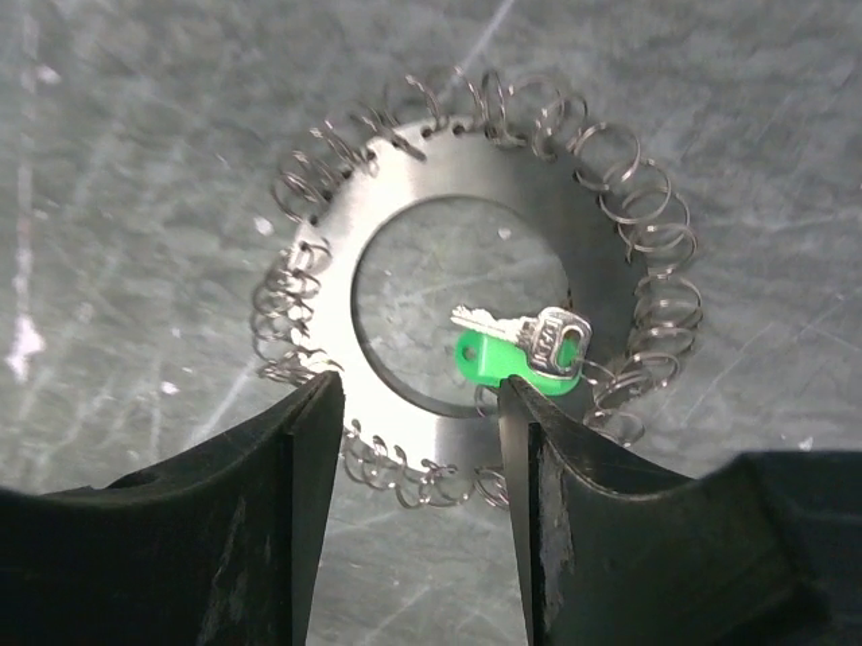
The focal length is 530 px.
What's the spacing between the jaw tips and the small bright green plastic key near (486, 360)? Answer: 5.9 cm.
